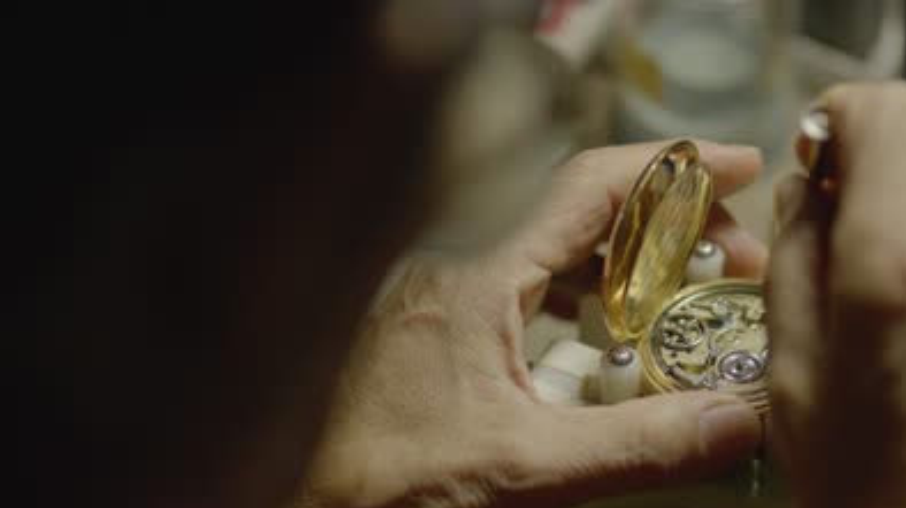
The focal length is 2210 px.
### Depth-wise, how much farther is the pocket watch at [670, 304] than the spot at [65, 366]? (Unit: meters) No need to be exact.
That's about 0.20 m.

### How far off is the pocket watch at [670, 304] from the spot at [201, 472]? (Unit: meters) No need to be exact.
Around 0.21 m, point to point.

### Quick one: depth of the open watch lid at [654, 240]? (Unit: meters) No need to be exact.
Approximately 0.56 m.

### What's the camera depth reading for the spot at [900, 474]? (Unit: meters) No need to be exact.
I'd say 0.46 m.

